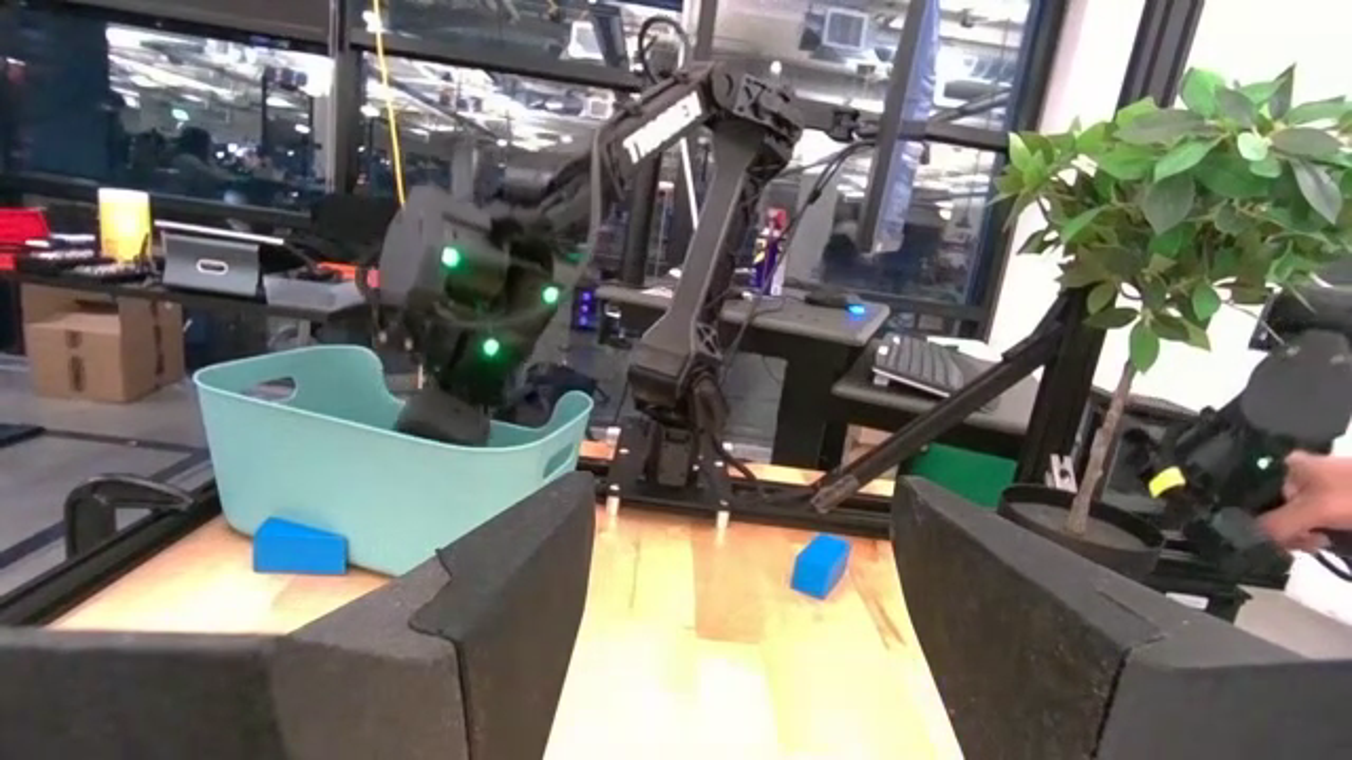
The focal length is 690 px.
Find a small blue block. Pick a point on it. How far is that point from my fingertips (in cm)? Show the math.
Where the fingertips would meet: pixel (745, 506), depth ≈ 11.0 cm
Small blue block: pixel (824, 558), depth ≈ 56.0 cm
Ahead = object depth − fingertip depth = 56.0 − 11.0 = 45.0 cm
Right of the fingertips ≈ 10.7 cm
Down from the fingertips ≈ 12.1 cm
Distance = √(ahead² + right² + down²) = √(45.0² + 10.7² + 12.1²) = 47.8 cm
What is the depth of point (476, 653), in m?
0.062
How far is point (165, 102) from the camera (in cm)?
310.7
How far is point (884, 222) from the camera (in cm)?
110.6
